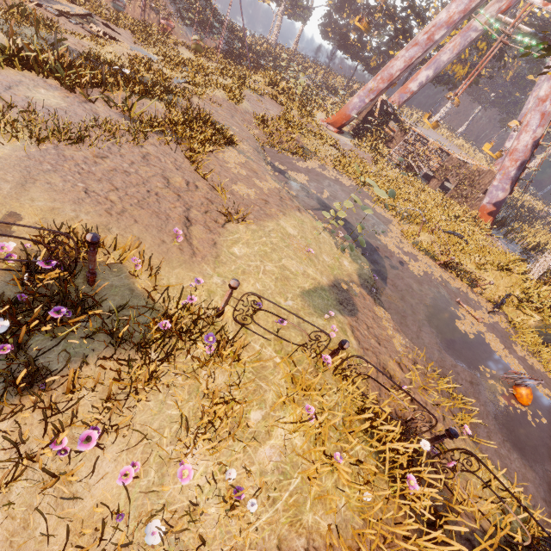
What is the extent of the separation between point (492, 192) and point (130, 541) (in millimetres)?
26615

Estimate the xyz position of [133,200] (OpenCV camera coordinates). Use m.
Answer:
(-3.11, -1.64, 6.00)

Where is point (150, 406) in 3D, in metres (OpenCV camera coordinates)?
(-1.55, 1.63, 3.41)

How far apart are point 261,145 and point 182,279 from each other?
1128cm

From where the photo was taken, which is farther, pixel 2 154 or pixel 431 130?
pixel 431 130

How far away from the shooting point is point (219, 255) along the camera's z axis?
5.95 metres

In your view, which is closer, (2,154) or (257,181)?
(2,154)

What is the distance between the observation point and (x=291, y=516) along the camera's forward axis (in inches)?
113

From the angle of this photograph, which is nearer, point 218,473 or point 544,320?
point 218,473

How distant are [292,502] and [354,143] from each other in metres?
24.8

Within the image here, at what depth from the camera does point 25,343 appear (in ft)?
10.2

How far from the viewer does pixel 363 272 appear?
9.14m

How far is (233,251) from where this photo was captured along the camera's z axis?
20.5 feet

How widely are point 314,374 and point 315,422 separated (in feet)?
3.28

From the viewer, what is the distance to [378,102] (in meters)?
27.4

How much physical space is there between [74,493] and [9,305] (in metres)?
2.16

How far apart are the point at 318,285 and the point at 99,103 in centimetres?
857

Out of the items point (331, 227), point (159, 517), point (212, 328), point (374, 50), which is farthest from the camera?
point (374, 50)

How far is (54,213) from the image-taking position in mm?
4844

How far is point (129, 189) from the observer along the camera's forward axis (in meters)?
6.22

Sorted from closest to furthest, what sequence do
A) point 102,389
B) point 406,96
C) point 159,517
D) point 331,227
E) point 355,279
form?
point 159,517 < point 102,389 < point 355,279 < point 331,227 < point 406,96

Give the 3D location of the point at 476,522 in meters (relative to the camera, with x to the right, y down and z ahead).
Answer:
(2.72, 3.34, 3.73)

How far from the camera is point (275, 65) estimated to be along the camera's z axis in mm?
36875
